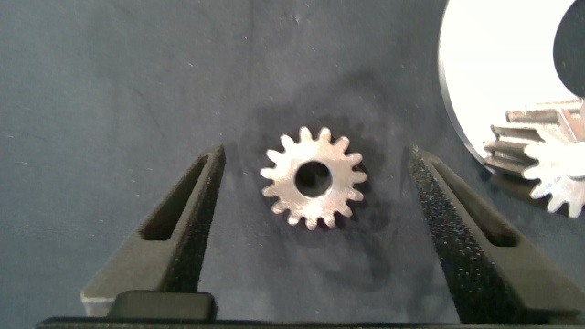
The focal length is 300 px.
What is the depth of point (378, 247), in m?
0.149
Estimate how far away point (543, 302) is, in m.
0.062
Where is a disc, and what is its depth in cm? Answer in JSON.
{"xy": [498, 74], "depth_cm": 12.5}
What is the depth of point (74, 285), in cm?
16.0
